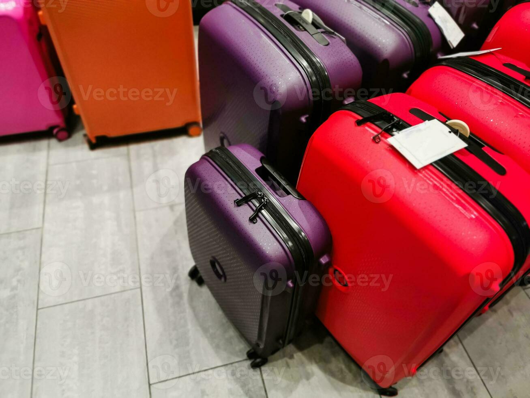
est. length of the paper tag seen at (426, 143)	5.4 inches
3D dist the suitcase seen at (254, 246) to the black zipper seen at (274, 220)	2.7 inches
the black side handle seen at (470, 143) depth estimate	42.4 inches
the suitcase seen at (254, 246)_width	12.1 inches
